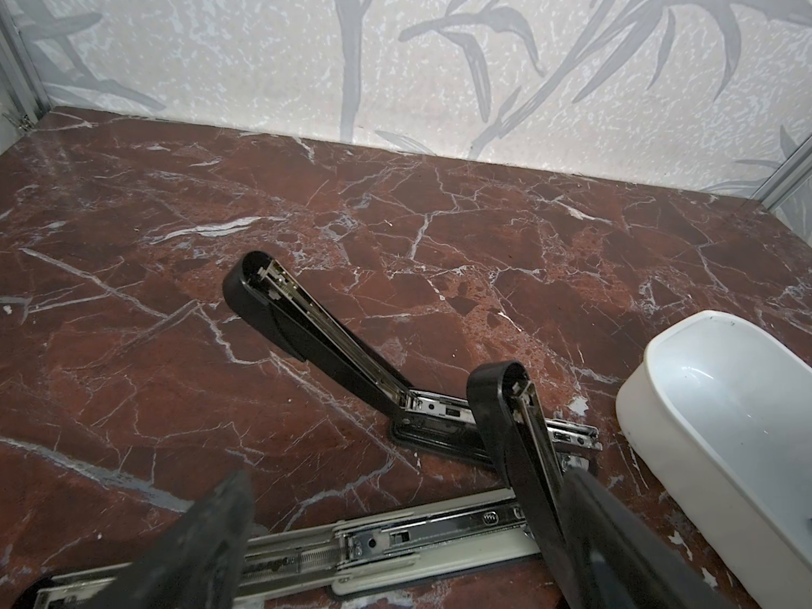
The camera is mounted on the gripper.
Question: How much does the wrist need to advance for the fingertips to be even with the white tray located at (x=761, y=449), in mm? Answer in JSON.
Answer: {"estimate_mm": 161}

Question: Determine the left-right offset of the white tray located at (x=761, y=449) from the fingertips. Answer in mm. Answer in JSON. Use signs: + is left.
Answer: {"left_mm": -316}

